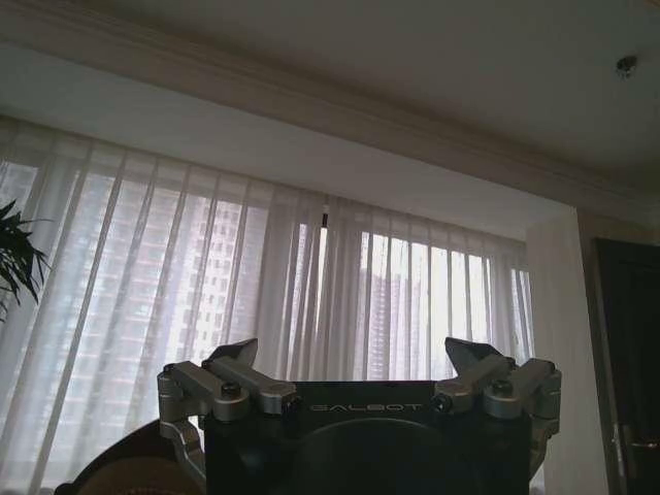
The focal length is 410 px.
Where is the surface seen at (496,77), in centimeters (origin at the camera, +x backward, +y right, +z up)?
(-183.8, 74.9, 78.8)

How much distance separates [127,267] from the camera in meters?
2.279

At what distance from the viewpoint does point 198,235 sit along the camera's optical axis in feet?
8.107

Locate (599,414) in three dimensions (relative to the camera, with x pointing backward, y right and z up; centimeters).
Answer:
(-210.8, 140.3, -85.4)

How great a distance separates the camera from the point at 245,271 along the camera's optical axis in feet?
8.263

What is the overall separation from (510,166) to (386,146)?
0.803 meters

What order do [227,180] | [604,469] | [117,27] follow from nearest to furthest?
[117,27] → [604,469] → [227,180]

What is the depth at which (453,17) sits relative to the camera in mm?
1548

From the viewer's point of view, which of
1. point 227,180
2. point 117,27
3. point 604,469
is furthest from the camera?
point 227,180

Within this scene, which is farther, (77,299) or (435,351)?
(435,351)

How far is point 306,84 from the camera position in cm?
194.6

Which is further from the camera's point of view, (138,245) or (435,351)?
(435,351)

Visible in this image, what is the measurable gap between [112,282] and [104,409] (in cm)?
66.6

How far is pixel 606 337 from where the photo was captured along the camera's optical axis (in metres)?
2.121

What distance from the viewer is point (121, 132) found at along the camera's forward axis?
2161 millimetres

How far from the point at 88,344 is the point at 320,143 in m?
1.598

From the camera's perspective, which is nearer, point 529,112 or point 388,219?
point 529,112

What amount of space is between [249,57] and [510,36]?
111.9cm

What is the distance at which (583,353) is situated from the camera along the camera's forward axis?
224.7 centimetres

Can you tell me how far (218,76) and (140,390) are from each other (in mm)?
1638

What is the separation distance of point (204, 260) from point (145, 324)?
48.4 centimetres

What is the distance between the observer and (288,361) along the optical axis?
8.110ft

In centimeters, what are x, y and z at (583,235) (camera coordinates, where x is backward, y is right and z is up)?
(-240.9, 150.1, 9.3)
